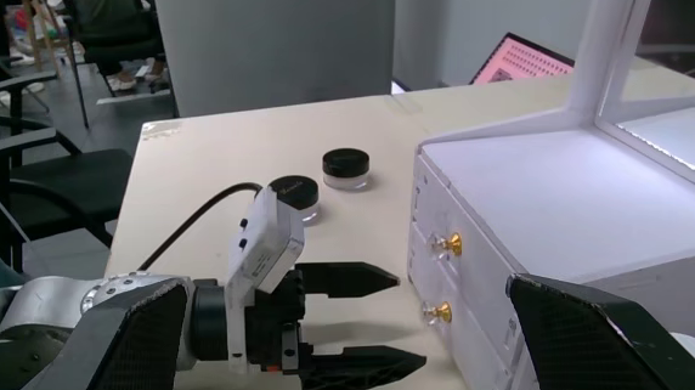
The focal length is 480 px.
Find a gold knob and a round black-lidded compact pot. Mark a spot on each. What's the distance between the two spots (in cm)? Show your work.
Gold knob: at (434, 314), depth ≈ 32.7 cm
Round black-lidded compact pot: at (345, 164), depth ≈ 53.6 cm
Offset across the image ≈ 14.7 cm
Depth offset = 53.6 − 32.7 = 20.9 cm
Distance = √(offset across the image² + depth offset²) = √(14.7² + 20.9²) = 25.6 cm
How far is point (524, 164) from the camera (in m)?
0.307
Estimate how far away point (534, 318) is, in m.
0.096
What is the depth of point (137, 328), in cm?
7.5
